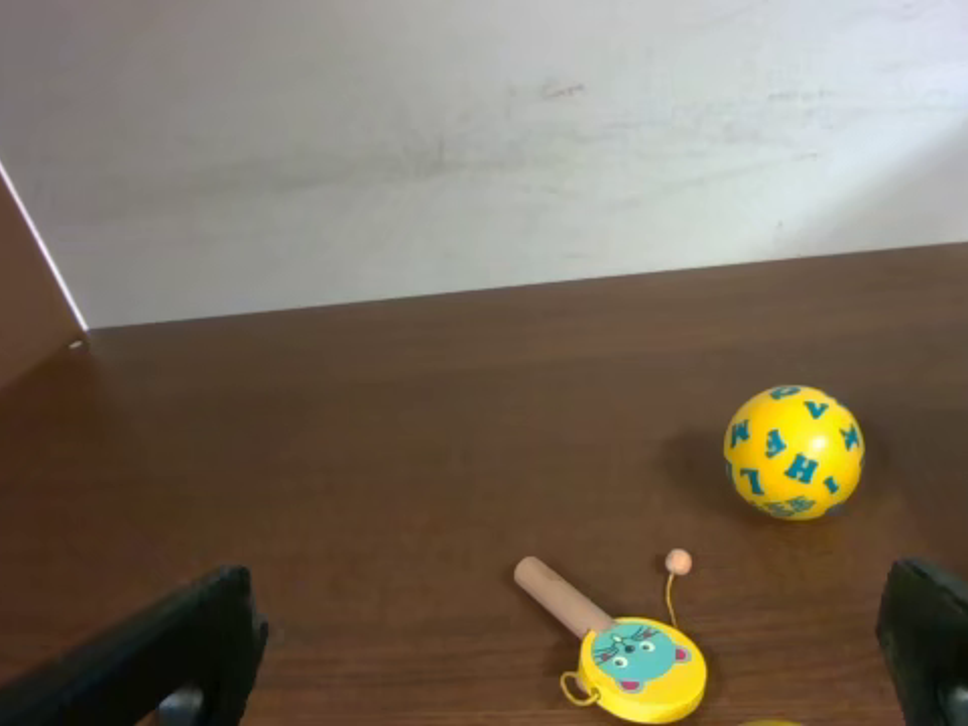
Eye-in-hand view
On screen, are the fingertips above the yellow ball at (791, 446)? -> no
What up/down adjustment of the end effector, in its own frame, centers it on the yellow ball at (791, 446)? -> 9 cm down
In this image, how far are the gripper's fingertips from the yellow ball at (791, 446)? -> about 23 cm
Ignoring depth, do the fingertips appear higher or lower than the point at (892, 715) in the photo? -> higher
